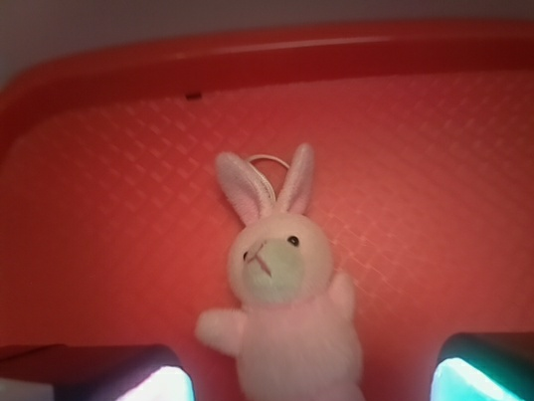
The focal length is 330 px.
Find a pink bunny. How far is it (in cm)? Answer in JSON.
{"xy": [290, 337], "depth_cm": 10.0}
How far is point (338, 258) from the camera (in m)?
0.136
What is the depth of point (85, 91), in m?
0.141
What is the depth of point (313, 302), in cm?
10.4
